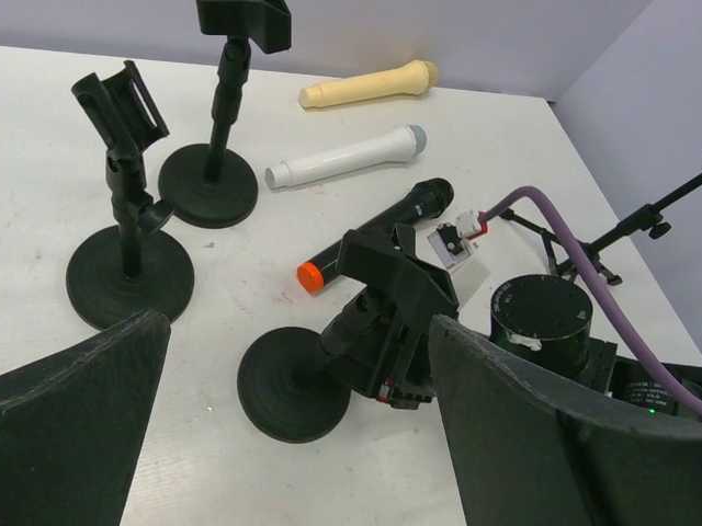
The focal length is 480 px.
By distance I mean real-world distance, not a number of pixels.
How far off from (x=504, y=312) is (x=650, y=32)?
2.410ft

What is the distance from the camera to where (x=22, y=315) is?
389 millimetres

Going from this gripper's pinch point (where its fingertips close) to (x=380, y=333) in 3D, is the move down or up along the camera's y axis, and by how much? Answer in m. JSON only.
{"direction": "down", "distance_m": 0.038}

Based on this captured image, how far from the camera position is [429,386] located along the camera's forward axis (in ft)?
1.278

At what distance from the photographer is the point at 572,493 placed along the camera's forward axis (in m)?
0.068

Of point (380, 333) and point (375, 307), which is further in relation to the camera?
point (380, 333)

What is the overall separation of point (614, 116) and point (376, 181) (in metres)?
0.485

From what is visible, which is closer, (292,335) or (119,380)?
(119,380)

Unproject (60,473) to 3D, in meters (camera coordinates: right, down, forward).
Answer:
(-0.055, 0.040, 0.084)

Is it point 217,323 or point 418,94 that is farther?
point 418,94

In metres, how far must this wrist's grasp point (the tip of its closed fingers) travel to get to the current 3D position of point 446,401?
0.051

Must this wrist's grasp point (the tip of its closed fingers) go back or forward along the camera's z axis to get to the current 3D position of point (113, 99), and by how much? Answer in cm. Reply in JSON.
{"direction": "forward", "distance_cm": 10.7}

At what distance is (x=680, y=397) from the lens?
282 millimetres

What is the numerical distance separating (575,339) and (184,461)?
0.312 meters

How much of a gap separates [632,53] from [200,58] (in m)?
0.688

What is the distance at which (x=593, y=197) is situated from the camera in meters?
0.798

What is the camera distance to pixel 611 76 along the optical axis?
33.19 inches

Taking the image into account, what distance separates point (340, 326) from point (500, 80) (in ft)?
2.154

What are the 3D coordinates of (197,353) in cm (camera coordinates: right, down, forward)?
(-14.3, 8.5, 43.2)

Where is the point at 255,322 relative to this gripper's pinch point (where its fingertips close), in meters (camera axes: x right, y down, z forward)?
(-0.079, 0.041, 0.322)

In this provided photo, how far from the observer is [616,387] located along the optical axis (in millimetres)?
325

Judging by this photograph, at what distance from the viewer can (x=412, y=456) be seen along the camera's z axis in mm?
463

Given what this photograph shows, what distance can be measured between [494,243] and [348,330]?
0.366 m

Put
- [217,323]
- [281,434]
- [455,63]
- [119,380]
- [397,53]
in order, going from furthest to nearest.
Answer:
[455,63], [397,53], [217,323], [281,434], [119,380]

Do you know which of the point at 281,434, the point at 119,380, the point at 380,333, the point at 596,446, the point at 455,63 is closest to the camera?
the point at 596,446

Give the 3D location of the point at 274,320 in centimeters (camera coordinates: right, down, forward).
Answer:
(-7.8, 5.9, 47.9)

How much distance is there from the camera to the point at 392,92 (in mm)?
716
